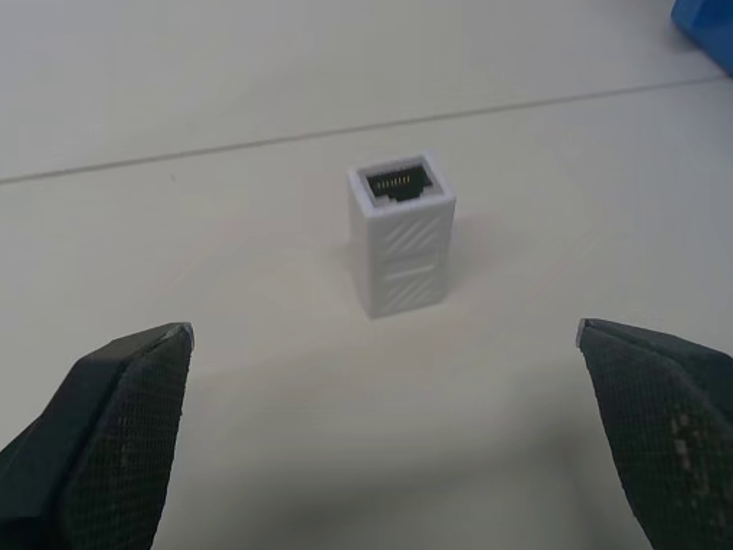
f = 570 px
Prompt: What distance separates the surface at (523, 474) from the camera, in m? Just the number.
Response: 0.104

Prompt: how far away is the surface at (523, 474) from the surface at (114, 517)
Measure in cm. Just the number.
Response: 7.1

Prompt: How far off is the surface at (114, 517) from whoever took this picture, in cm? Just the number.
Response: 6.5

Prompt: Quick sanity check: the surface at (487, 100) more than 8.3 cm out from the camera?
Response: Yes.

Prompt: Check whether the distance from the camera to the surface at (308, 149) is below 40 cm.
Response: Yes.

